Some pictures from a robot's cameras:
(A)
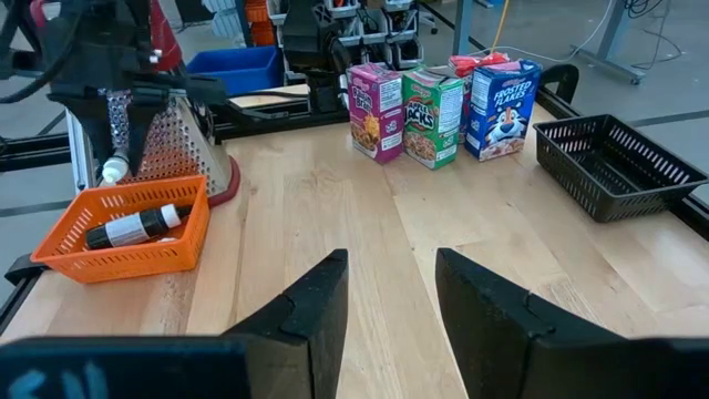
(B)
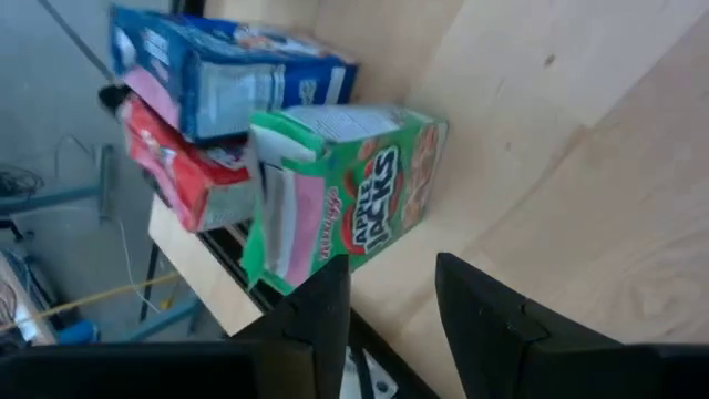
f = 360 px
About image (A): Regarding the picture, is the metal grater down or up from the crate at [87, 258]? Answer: up
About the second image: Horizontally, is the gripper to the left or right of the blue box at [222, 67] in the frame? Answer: right
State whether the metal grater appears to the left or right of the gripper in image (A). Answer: left
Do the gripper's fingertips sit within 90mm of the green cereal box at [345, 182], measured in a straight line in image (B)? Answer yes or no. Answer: Yes
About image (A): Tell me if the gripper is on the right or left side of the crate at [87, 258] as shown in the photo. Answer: right
